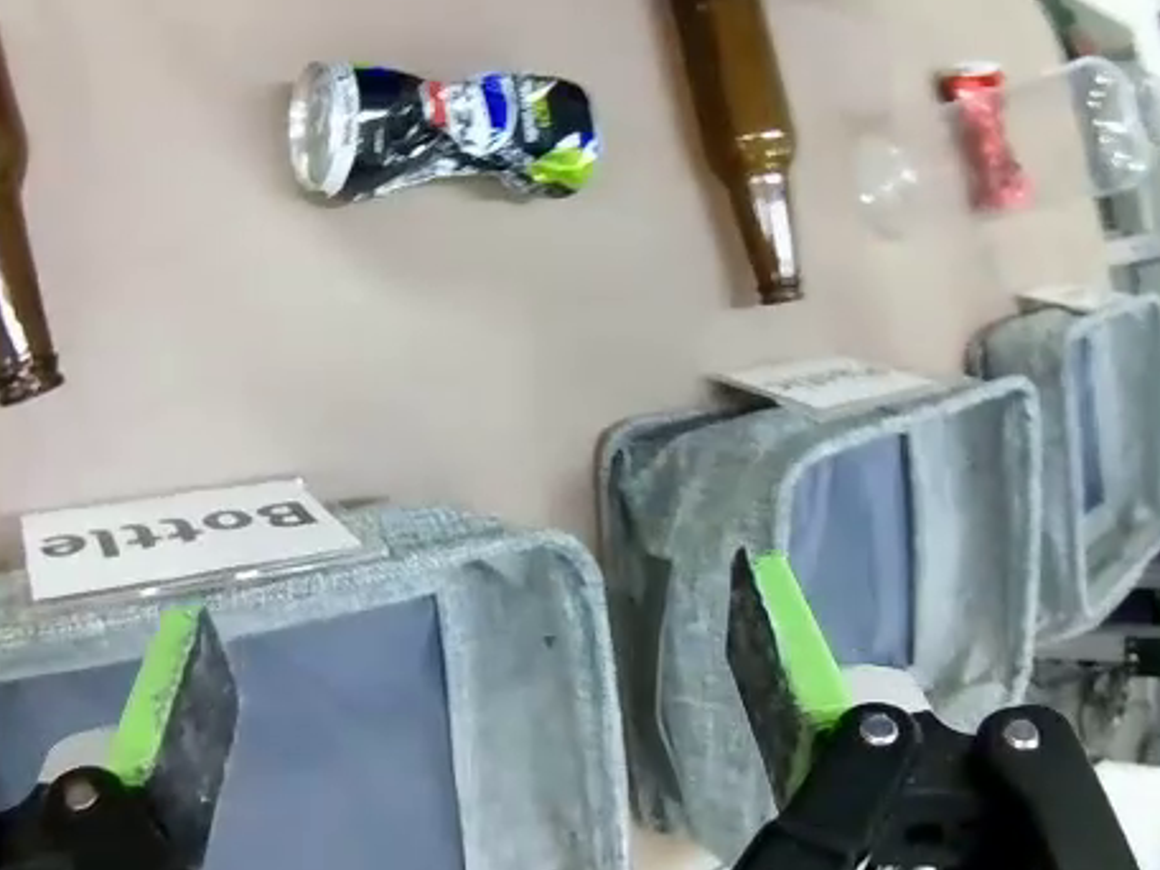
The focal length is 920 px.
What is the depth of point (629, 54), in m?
0.490
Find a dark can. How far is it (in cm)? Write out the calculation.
Position in the image: (438, 133)
Endpoints: (288, 134), (596, 134)
Size in the image = 596 - 288 = 308 px
True size ≈ 13.5 cm
Distance = focal length × true size / size in the image = 920 × 13.5 / 308 = 40.3 cm
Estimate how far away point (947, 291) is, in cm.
61.9
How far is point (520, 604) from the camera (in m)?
0.384
